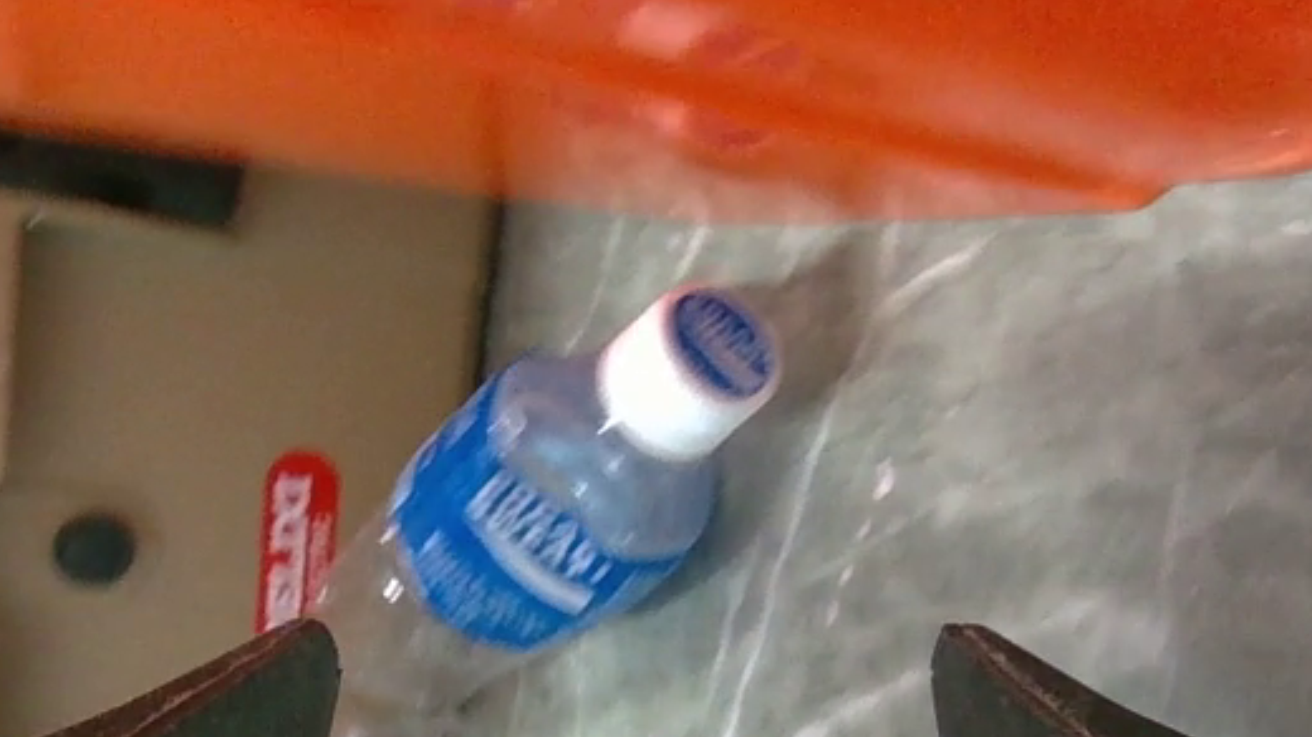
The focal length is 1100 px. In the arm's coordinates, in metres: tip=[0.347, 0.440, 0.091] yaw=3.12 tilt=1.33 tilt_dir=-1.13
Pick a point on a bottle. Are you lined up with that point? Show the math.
Bottle: pixel (551, 511)
Spot straight below the gripper: (1030, 656)
Offset right in the picture ≈ -0.091 m
Offset up in the picture ≈ 0.035 m
Picture right, in the arm's axes = (cos(yaw), sin(yaw)) = (cos(3.12), sin(3.12)) = (-1.000, 0.022)
Picture up, in the arm's axes = (-sin(yaw), cos(yaw)) = (-0.022, -1.000)
Move = offset right × picture right + offset up × picture up = -0.091 × (-1.000, 0.022) + 0.035 × (-0.022, -1.000) = (0.090, -0.037) m
New position = tip + move = (0.347, 0.440) + (0.090, -0.037) = (0.437, 0.403) m
Distance to move = √(0.090² + (-0.037)²) = 0.097 m
Lined up (within 0.02 m)? 0.097 ≥ 0.02, so no
